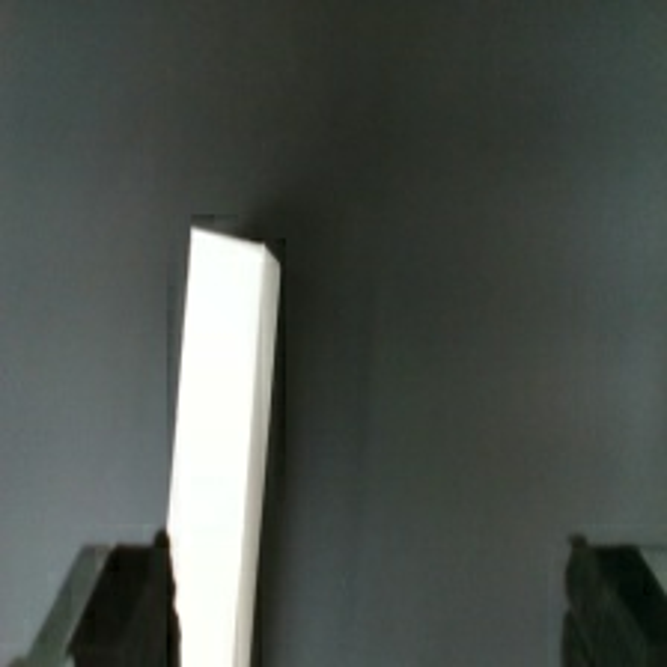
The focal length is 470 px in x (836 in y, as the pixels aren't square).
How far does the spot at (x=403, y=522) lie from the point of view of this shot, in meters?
about 0.157 meters
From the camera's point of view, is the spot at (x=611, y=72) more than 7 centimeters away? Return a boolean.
true
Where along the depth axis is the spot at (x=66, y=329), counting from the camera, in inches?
about 6.3 inches
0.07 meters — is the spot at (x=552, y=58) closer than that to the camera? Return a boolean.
false
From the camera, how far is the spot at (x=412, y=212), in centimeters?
about 15.8 centimeters
